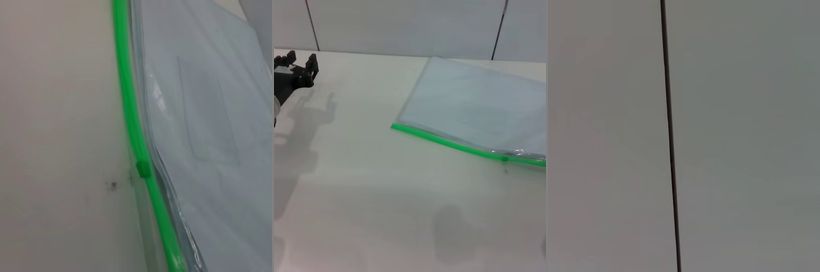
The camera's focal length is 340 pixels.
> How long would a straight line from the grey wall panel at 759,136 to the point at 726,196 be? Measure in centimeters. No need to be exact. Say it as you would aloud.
Seven centimetres
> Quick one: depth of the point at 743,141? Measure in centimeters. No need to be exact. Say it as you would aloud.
Thirty-two centimetres
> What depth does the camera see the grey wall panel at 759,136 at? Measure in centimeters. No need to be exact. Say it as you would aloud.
Thirty-two centimetres
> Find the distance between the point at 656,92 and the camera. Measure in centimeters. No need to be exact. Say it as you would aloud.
Thirty-one centimetres
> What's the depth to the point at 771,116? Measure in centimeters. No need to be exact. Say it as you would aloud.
Thirty-two centimetres
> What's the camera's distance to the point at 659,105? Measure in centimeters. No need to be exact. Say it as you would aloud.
Thirty-one centimetres
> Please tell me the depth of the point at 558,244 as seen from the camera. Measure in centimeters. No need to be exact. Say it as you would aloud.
Thirty-three centimetres
